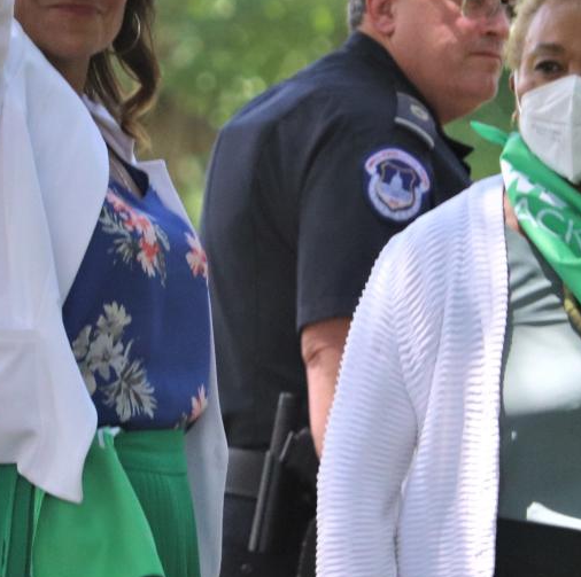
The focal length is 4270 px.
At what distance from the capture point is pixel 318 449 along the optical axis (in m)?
7.85

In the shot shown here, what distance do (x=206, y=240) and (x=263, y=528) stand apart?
2.82ft

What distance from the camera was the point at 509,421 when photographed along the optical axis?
257 inches

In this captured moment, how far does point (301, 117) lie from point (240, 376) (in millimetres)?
517

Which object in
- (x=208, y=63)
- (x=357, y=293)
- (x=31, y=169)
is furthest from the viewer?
(x=208, y=63)

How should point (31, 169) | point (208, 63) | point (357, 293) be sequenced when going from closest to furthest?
point (31, 169) → point (357, 293) → point (208, 63)

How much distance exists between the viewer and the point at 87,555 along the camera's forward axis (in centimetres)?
614

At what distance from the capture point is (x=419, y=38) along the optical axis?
8.77m

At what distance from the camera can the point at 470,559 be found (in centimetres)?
643

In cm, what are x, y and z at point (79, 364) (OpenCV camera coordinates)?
(-31, 11, 622)

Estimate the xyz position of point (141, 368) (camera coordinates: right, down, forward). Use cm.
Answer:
(-22, 12, 633)

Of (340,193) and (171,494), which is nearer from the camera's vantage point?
(171,494)

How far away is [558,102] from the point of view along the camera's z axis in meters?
7.16

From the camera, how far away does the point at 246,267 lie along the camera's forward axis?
831 cm

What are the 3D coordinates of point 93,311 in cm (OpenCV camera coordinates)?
(-29, 3, 627)

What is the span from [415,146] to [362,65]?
49cm

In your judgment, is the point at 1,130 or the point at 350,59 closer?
the point at 1,130

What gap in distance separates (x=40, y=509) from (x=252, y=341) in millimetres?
2134

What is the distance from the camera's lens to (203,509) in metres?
6.78

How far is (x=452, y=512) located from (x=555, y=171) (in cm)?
83

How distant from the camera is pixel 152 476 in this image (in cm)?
637

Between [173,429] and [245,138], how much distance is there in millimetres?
1993
